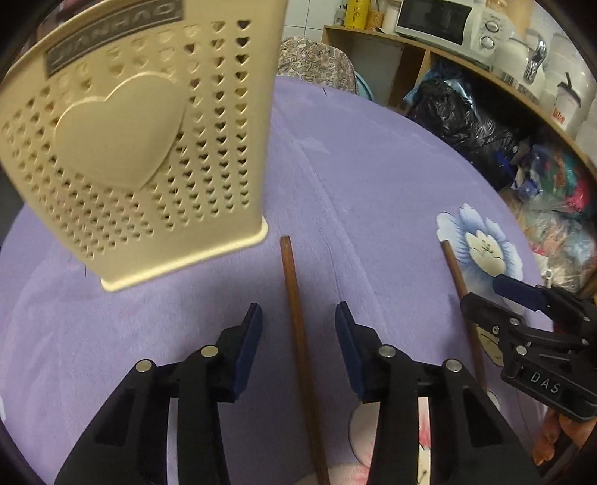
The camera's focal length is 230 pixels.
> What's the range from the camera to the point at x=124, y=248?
10.6 cm
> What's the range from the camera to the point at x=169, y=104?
6.1 cm
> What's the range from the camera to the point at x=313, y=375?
11.0 cm
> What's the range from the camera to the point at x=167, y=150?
7.7 cm
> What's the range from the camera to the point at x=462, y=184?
24.0 cm
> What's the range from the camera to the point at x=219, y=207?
11.9 cm
